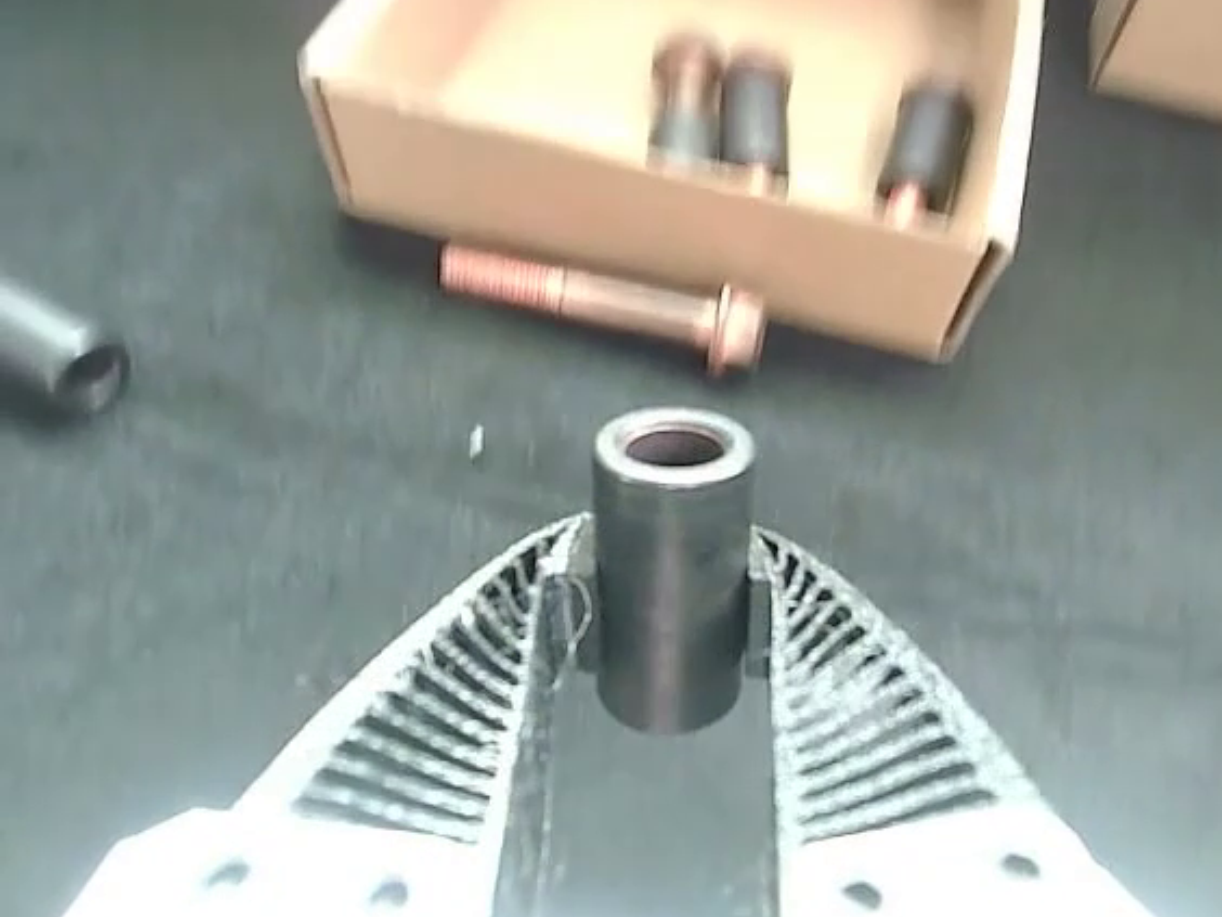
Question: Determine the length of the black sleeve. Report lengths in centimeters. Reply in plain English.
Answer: Measured along its longest side, the black sleeve is about 4.0cm.

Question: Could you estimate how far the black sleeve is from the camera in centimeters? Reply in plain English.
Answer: The image puts the black sleeve at a depth of 11.2cm.

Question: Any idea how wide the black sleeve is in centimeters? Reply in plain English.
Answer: To fit around the black sleeve, the fingers should spread 1.8cm.

